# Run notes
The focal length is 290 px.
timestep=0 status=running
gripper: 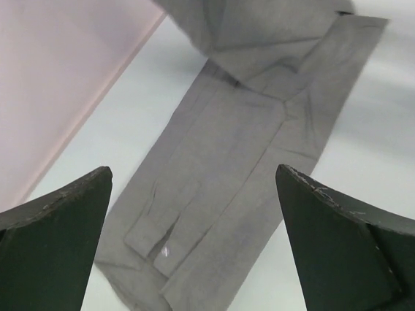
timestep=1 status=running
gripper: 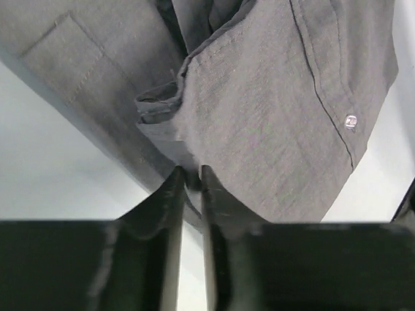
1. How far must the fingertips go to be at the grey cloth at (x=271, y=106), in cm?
10.1
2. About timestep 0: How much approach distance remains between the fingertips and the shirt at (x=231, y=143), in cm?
20.9
